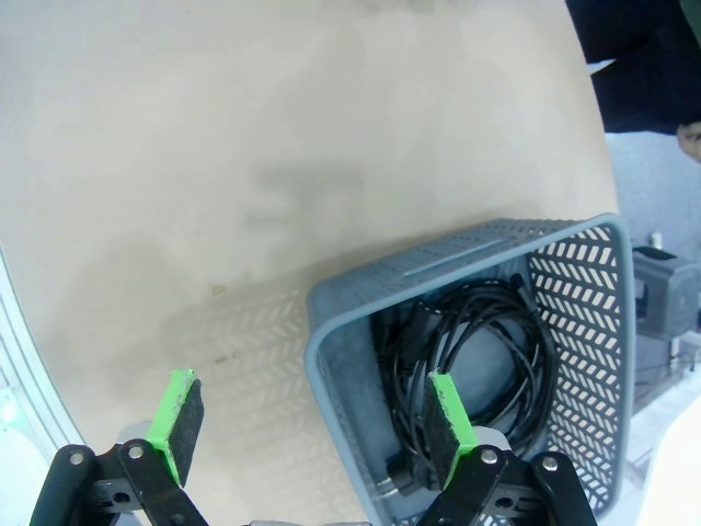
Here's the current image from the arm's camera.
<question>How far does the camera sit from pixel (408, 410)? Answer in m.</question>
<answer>Depth: 0.300 m.</answer>
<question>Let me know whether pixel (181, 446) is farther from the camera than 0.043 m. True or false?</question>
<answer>True.</answer>
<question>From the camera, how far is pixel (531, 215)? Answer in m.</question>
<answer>Maybe 0.341 m.</answer>
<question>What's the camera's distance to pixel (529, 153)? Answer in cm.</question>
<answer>33.0 cm from the camera.</answer>
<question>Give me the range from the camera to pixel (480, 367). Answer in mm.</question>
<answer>355 mm from the camera.</answer>
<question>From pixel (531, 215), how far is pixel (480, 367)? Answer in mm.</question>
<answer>About 150 mm apart.</answer>
